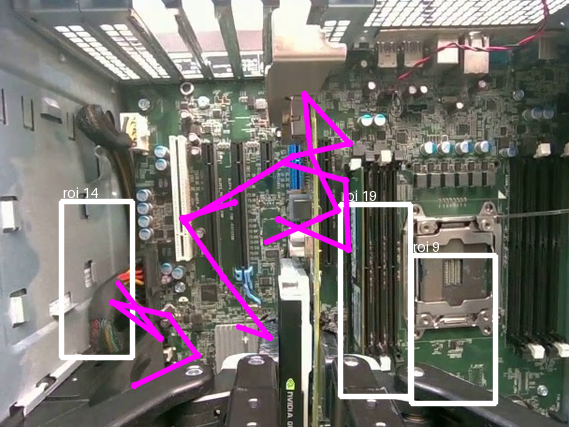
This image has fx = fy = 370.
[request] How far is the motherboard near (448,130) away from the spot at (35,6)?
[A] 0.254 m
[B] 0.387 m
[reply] A
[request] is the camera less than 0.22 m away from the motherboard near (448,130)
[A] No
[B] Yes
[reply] A
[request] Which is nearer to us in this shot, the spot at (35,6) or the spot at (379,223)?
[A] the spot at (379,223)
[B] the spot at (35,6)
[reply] B
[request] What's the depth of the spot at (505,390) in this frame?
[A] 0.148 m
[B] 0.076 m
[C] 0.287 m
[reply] C
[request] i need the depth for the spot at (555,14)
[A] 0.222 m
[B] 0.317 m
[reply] A
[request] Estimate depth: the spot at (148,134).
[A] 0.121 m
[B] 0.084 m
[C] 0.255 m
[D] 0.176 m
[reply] C
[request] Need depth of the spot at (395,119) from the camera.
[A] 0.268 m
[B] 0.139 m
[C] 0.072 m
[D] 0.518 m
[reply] A
